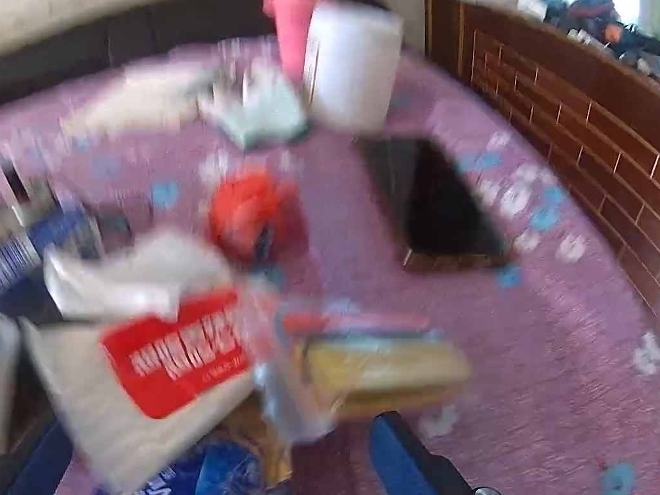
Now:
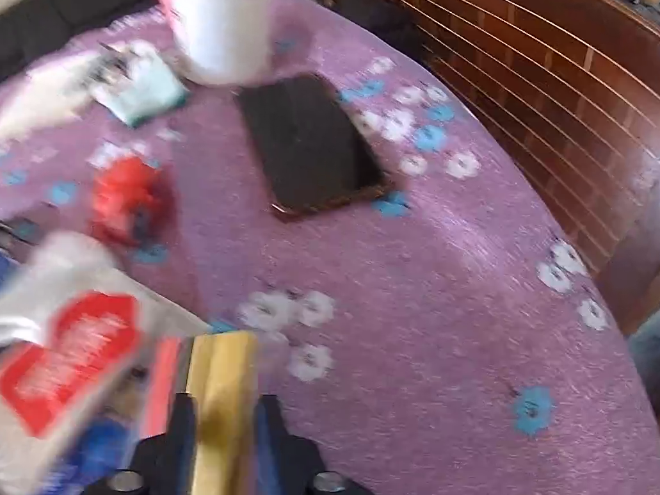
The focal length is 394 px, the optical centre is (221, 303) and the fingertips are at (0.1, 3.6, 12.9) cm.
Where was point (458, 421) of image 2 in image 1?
[559, 486]
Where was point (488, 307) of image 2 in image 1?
[588, 383]
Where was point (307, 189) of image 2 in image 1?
[435, 246]
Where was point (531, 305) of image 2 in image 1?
[623, 386]
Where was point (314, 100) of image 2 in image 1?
[440, 162]
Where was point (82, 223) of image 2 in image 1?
[188, 228]
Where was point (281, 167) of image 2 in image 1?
[411, 219]
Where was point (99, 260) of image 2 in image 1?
[217, 264]
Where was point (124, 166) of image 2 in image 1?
[251, 179]
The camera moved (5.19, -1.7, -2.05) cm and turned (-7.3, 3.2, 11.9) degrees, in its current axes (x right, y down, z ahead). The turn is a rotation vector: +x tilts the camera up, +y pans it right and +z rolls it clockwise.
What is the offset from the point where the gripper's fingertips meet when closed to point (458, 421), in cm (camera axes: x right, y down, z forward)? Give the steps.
Match in image 1: (559, 486)
Lens distortion: too large to triangulate
Depth: about 15.0 cm
Right of the camera: about 10.8 cm
Down from the camera: about 5.4 cm
From the fingertips = (right, down, depth) - fingertips = (10.8, 5.4, 15.0) - (0.1, 3.6, 12.9) = (10.7, 1.8, 2.1) cm
Is that point where the fingertips would close? no
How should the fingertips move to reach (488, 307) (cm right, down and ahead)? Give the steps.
Match in image 1: (588, 383)
Lens distortion: too large to triangulate
Depth: about 16.9 cm
Right of the camera: about 13.7 cm
Down from the camera: about 0.2 cm
From the fingertips = (right, down, depth) - fingertips = (13.7, 0.2, 16.9) - (0.1, 3.6, 12.9) = (13.6, -3.4, 4.0) cm
Is that point where the fingertips would close? no
